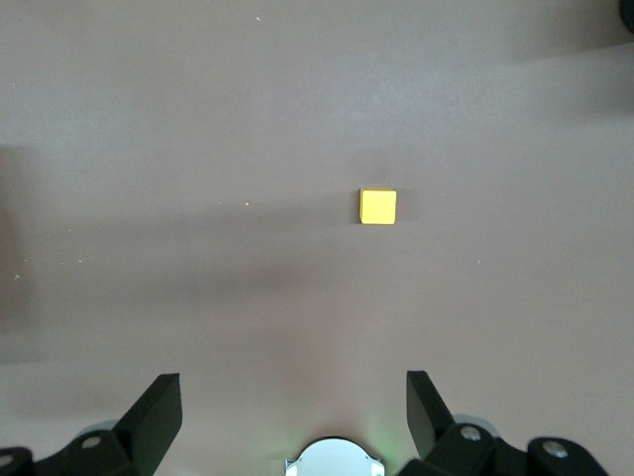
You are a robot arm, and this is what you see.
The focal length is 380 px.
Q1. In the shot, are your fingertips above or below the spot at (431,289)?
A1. The fingertips appear below the spot at (431,289) in the shot.

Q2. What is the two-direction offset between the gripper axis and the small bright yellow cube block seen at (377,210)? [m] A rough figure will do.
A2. Go 0.10 metres to the right and 0.05 metres up.

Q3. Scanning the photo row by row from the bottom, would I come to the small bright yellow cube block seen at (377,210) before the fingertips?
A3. No.

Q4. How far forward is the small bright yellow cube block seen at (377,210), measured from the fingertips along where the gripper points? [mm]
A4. Estimated 413 millimetres.

